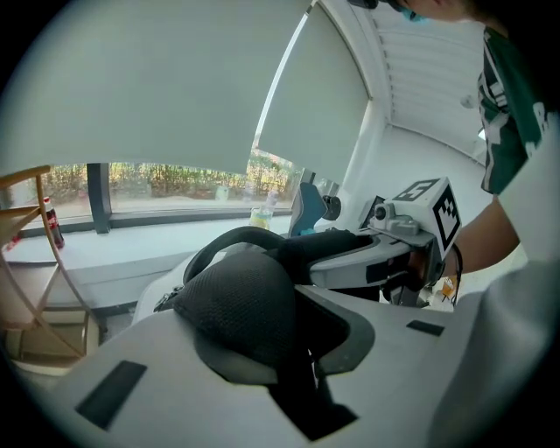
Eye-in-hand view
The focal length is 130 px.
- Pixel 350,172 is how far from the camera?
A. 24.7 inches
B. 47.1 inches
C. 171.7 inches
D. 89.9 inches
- D
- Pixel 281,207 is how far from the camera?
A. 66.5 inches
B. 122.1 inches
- A
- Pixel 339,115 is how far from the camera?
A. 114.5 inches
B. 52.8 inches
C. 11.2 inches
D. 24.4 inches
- B
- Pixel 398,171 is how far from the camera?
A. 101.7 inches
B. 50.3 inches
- A
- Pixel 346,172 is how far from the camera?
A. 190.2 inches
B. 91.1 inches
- B
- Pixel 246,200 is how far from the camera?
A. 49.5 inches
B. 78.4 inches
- A
